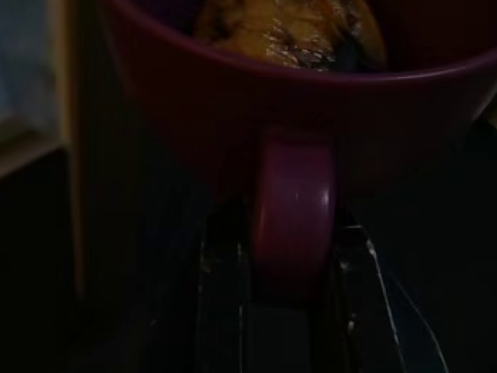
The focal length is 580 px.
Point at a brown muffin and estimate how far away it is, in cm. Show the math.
Position in the image: (289, 12)
Edge pixels: (202, 5), (369, 5)
Apparent span = 369 - 202 = 167 px
Actual span ~ 4.4 cm
Depth = focal length * actual span / apparent span = 580 * 4.4 / 167 = 15.3 cm
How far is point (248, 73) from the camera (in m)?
0.09
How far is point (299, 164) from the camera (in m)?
0.09
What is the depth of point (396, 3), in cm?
16.7
